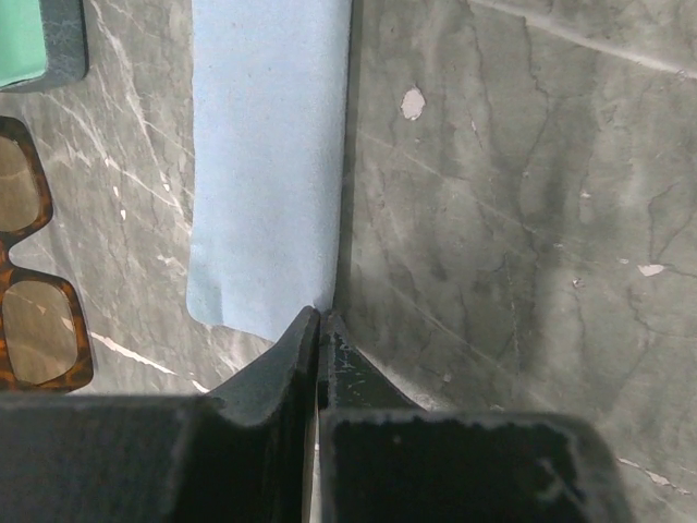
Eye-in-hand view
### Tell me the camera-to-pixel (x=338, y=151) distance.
13.8 cm

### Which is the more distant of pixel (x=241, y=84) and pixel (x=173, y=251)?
pixel (x=173, y=251)

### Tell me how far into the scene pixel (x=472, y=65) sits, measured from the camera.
11.4 cm

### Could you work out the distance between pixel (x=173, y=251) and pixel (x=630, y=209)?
16.2 cm

